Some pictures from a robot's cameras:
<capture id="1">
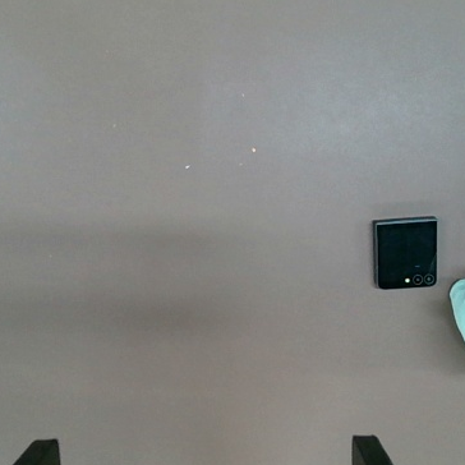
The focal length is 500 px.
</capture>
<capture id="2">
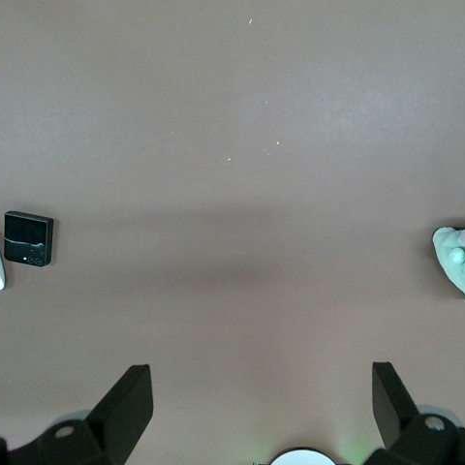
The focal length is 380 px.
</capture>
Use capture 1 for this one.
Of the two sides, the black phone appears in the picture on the right.
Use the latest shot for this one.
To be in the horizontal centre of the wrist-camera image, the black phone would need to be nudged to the right.
